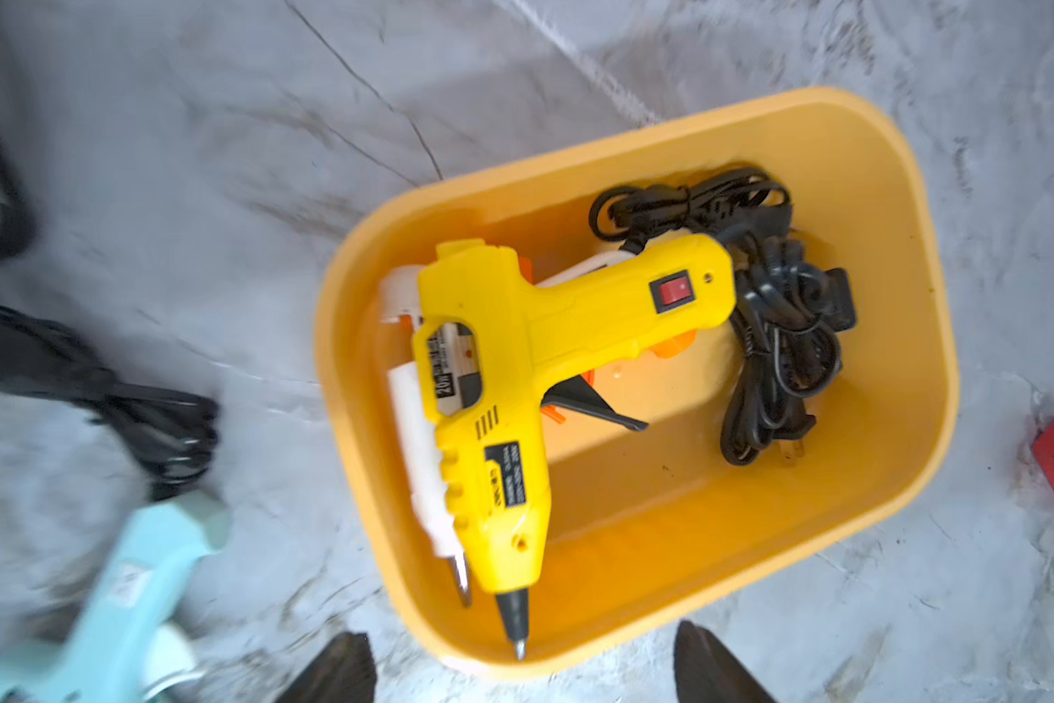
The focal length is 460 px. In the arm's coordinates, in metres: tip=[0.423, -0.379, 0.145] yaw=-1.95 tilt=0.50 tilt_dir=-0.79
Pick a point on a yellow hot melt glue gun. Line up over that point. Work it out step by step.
Yellow hot melt glue gun: at (548, 334)
Where the gripper would land: (487, 554)
Gap right in the image ≈ 0.020 m
Gap up in the image ≈ 0.066 m
Image right, in the arm's axes = (cos(yaw), sin(yaw)) = (cos(-1.95), sin(-1.95)) = (-0.370, -0.929)
Image up, in the arm's axes = (-sin(yaw), cos(yaw)) = (0.929, -0.370)
Move = gap right * image right + gap up * image up = 0.020 * (-0.370, -0.929) + 0.066 * (0.929, -0.370) = (0.054, -0.043) m
New position = tip + move = (0.423, -0.379) + (0.054, -0.043) = (0.477, -0.422) m
Distance to move = sqrt(0.054^2 + (-0.043)^2) = 0.069 m
Lined up to begin with (within 0.02 m)? 0.069 >= 0.02, so no
